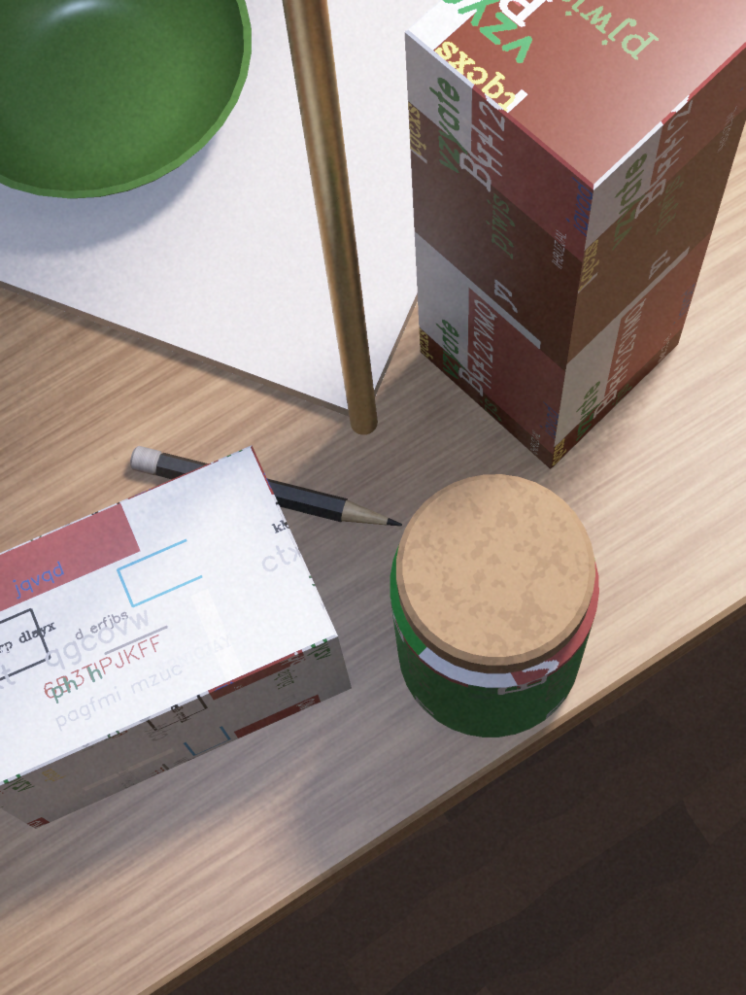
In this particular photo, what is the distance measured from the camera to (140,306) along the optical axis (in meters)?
0.640

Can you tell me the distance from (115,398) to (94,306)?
3.6cm

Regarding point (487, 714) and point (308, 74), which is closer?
point (308, 74)

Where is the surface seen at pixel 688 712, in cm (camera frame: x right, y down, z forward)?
(23.3, 15.9, 127.4)

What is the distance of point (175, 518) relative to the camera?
0.540 metres

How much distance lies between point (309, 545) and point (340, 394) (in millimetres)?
57

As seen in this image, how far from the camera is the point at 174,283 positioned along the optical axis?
642mm

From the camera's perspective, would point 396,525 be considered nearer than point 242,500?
No

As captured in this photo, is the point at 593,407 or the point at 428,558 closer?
the point at 428,558

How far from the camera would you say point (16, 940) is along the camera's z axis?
0.575 meters

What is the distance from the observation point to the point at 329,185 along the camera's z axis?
45.2cm

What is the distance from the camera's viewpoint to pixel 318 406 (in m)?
0.631

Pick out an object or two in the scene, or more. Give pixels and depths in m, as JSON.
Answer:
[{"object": "box", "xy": [565, 194], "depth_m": 0.439}]

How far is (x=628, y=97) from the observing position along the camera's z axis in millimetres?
431

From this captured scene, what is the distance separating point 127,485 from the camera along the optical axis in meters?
0.625

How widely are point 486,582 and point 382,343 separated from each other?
0.517 ft

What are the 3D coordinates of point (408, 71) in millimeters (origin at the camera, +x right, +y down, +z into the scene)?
(9, -113, 458)

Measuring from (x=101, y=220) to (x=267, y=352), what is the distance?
0.085 metres
